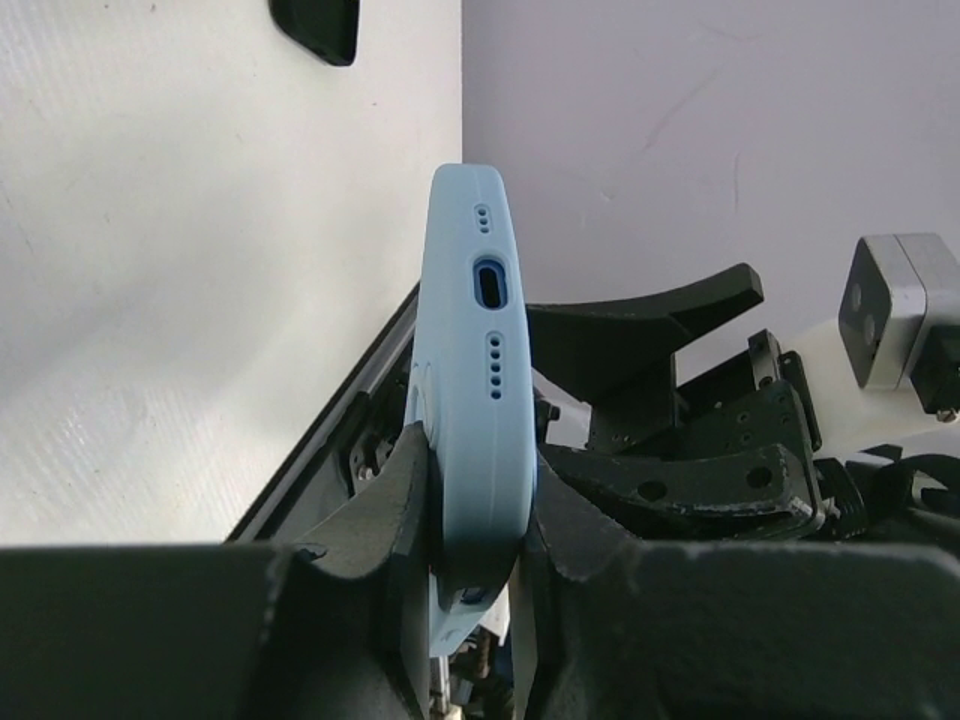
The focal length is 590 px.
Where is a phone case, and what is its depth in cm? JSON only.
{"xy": [480, 360], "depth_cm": 9.3}
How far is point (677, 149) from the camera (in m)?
0.645
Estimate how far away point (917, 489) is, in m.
0.232
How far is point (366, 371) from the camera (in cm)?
51.2
